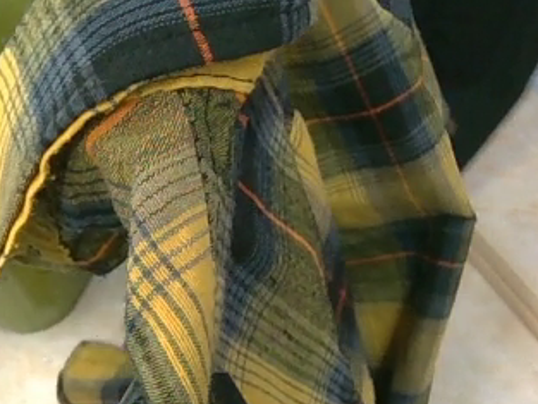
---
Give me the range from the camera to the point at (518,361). 62.6 centimetres
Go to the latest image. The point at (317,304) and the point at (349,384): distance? 2.4 centimetres
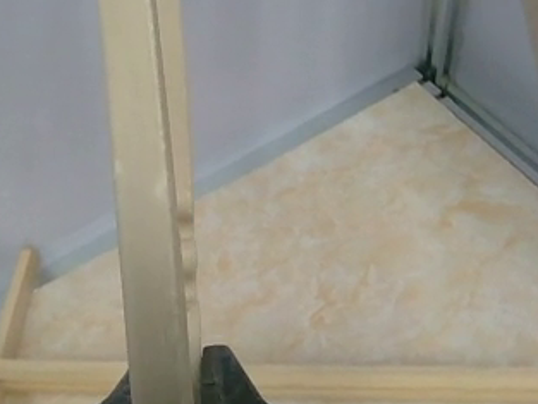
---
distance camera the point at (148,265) 8.3 centimetres
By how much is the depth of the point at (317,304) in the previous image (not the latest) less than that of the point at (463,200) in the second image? 47.0 centimetres
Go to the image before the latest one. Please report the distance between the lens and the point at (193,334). 11.1 centimetres
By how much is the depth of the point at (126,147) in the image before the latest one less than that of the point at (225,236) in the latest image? 52.1 centimetres
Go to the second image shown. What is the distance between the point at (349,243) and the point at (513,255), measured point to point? 14.0 centimetres
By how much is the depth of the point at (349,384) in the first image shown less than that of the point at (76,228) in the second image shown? 48.2 centimetres
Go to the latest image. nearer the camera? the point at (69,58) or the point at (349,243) the point at (69,58)
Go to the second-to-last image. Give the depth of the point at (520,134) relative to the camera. 78.3 centimetres
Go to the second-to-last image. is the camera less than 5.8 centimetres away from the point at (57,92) no
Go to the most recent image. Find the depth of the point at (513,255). 60.3 centimetres
